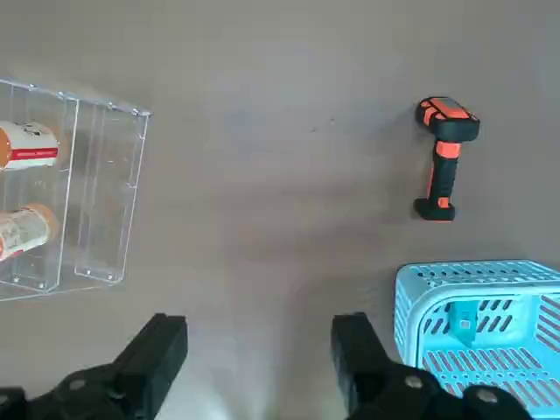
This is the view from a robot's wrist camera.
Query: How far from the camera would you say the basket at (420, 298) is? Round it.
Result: 45 centimetres
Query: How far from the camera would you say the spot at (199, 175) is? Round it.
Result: 59 centimetres
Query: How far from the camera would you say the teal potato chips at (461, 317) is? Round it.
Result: 59 centimetres
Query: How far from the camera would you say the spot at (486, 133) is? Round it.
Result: 57 centimetres
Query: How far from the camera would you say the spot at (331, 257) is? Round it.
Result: 62 centimetres
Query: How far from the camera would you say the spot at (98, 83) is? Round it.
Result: 56 centimetres
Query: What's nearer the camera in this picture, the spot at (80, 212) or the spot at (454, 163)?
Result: the spot at (454, 163)
